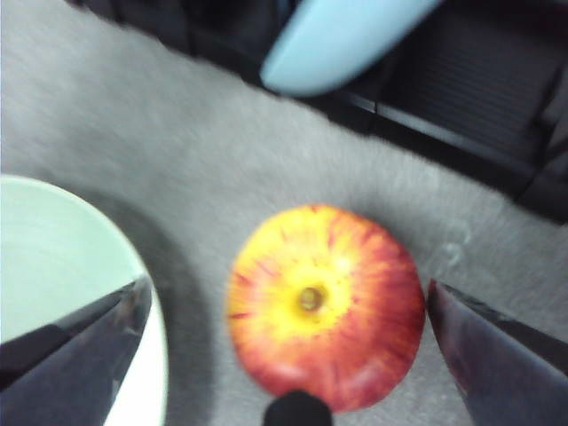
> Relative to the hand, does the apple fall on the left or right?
Right
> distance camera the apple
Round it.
12 cm
